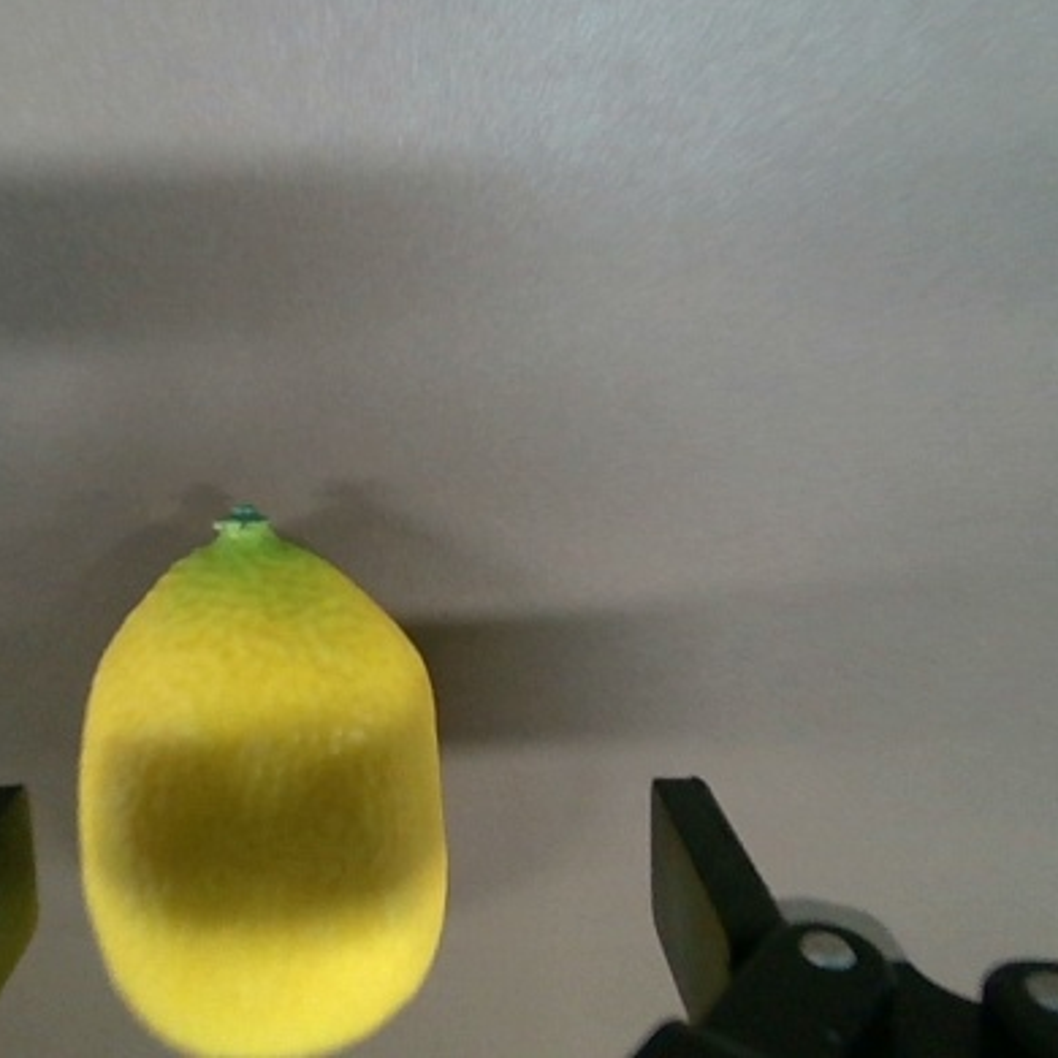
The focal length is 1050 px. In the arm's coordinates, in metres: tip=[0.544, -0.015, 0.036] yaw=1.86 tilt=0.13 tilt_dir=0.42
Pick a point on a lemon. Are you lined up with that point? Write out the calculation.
Lemon: pixel (264, 861)
Where the gripper would land: (344, 793)
Gap right in the image ≈ -0.010 m
Gap up in the image ≈ 0.000 m
Image right, in the arm's axes = (cos(yaw), sin(yaw)) = (cos(1.86), sin(1.86)) = (-0.285, 0.958)
Image up, in the arm's axes = (-sin(yaw), cos(yaw)) = (-0.958, -0.285)
Move = gap right × image right + gap up × image up = -0.010 × (-0.285, 0.958) + 0.000 × (-0.958, -0.285) = (0.003, -0.010) m
Target = tip + move = (0.544, -0.015) + (0.003, -0.010) = (0.547, -0.025) m
Distance to move = √(0.003² + (-0.010)²) = 0.010 m
Lined up (within 0.02 m)? 0.010 < 0.02, so yes
